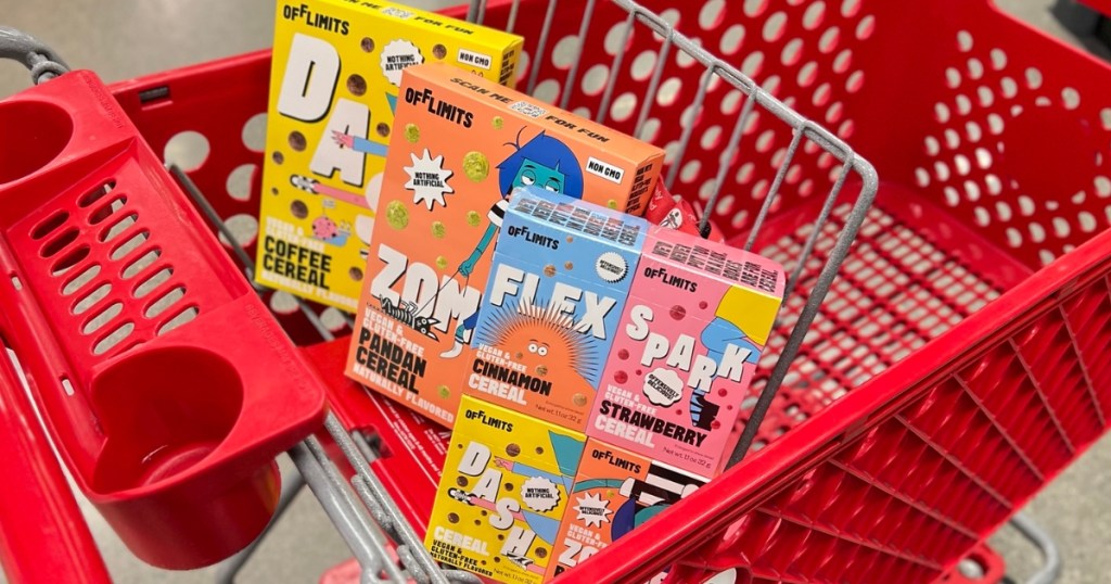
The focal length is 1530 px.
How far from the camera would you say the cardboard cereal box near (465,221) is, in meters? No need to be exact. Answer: I'd estimate 1.10 meters.
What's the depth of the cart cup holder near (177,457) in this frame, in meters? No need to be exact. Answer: I'd estimate 0.98 meters.
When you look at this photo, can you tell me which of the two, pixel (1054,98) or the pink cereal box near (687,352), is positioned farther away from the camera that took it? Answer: Pixel (1054,98), I'd say.
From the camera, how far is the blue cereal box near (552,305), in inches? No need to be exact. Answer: It's roughly 40 inches from the lens.
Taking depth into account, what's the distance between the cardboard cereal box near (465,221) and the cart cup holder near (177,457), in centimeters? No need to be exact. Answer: Estimated: 27 centimeters.
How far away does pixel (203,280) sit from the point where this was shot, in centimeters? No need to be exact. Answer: It's roughly 95 centimeters from the lens.
